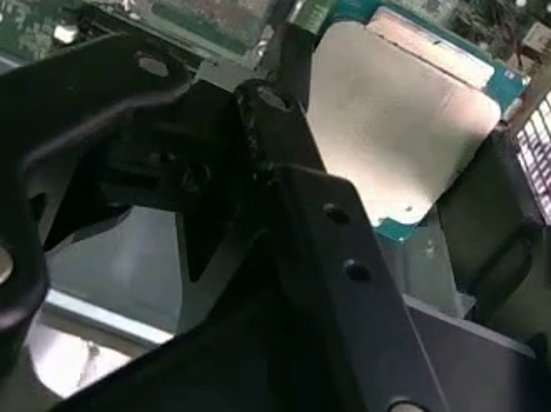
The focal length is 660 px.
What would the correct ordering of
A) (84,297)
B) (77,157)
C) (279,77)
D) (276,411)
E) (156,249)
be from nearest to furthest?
(276,411) → (77,157) → (279,77) → (84,297) → (156,249)

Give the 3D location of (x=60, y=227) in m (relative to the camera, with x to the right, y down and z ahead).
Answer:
(-0.032, 0.003, 0.103)

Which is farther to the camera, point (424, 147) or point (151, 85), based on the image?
point (424, 147)

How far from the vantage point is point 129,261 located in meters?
0.294

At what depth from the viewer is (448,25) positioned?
1.080 ft

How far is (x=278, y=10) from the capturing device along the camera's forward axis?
33.2 cm

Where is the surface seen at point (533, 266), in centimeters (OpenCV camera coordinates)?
(4.5, 1.1, 11.4)

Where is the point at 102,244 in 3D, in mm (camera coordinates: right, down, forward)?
(-74, 16, 298)

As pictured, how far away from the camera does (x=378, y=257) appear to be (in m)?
0.084

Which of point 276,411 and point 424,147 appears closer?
point 276,411

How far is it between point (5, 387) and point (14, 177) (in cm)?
2.3

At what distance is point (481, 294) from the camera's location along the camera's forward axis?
0.418ft

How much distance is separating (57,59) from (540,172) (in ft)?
0.782

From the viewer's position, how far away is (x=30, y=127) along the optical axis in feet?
0.277

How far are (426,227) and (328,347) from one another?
283 mm

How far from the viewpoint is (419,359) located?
7.2 cm

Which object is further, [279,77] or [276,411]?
[279,77]

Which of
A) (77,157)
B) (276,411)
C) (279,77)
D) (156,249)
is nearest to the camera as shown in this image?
(276,411)

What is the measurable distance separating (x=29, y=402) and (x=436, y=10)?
302 mm

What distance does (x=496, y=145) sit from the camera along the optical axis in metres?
0.140

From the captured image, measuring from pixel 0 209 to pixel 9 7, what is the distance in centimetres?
32.0

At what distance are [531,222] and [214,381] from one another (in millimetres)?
78

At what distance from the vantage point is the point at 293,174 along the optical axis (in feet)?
0.298
